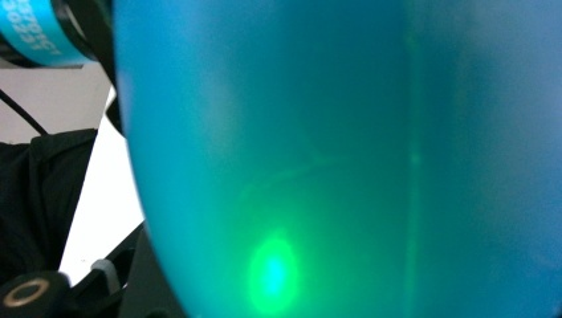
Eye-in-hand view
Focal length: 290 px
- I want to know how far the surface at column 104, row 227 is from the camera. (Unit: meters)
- I'd say 0.215 m.
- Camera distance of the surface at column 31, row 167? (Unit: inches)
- Approximately 12.9 in.
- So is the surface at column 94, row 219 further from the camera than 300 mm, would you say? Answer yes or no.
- No
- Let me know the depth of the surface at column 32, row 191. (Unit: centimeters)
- 31.8 cm or so.
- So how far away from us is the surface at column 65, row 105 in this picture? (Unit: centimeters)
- Looks like 107.6 cm.
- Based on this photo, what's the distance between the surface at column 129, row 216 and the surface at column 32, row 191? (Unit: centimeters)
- They're about 18.9 cm apart.
